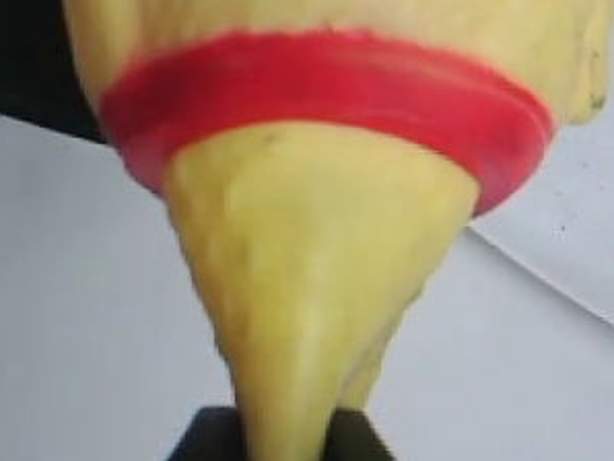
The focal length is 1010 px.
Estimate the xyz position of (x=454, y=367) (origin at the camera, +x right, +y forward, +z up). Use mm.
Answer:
(48, 335, -45)

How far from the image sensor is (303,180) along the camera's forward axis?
0.103 metres

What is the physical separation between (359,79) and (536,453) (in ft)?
0.823

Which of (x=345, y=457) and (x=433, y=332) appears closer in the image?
(x=345, y=457)

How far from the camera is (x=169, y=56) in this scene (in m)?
0.103

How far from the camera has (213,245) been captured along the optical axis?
4.17 inches

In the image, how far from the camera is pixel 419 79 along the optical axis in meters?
0.101

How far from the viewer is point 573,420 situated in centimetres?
32.7

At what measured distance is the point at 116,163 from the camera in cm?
35.0

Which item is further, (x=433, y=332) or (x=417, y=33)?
(x=433, y=332)

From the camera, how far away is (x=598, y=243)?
340 millimetres

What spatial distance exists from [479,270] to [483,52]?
246 mm

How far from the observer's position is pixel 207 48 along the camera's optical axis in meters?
0.101

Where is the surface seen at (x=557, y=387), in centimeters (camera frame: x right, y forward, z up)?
(8.0, 33.0, -5.1)

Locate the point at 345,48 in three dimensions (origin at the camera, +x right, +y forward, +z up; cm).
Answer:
(0.4, 9.9, 1.8)

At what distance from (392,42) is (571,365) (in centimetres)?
25.3

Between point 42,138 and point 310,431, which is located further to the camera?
point 42,138

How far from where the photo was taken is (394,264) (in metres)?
0.107

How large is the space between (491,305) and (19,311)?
15.8cm

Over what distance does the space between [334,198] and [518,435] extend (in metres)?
0.243
